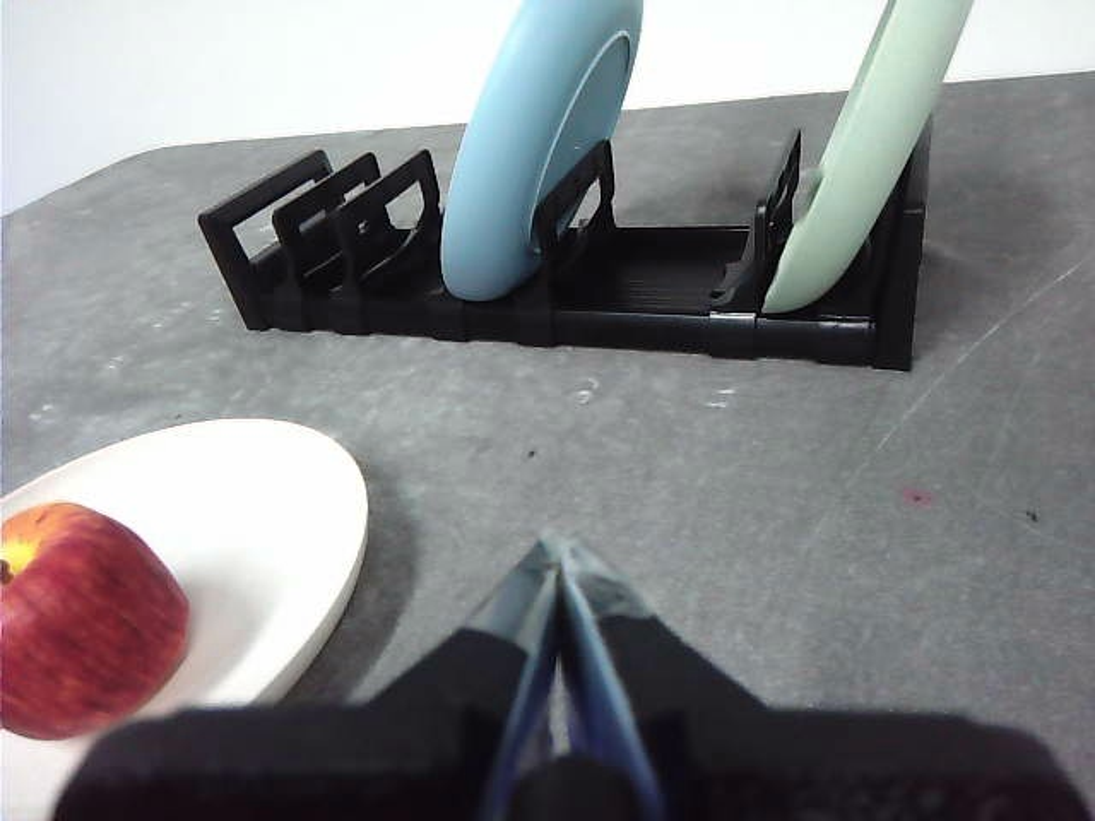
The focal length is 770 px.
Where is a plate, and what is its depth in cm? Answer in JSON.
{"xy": [259, 515], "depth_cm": 34.1}
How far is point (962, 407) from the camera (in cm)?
32.1
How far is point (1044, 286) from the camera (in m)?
0.382
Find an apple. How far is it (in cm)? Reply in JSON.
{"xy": [84, 621], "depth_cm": 23.5}
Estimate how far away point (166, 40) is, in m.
0.881
